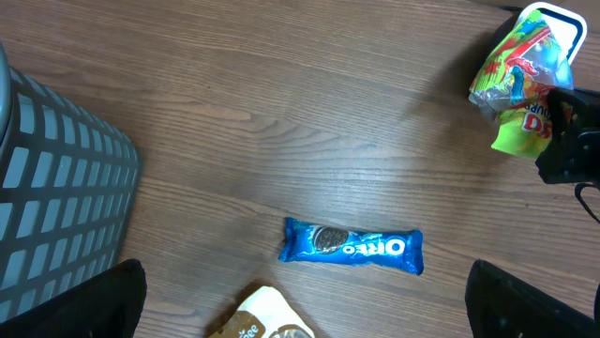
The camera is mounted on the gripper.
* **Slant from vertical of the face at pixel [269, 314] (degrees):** 75
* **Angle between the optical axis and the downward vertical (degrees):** 5
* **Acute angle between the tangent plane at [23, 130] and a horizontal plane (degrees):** 82
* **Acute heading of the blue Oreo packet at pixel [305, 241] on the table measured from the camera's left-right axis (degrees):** 6
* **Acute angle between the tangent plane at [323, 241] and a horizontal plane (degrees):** 18
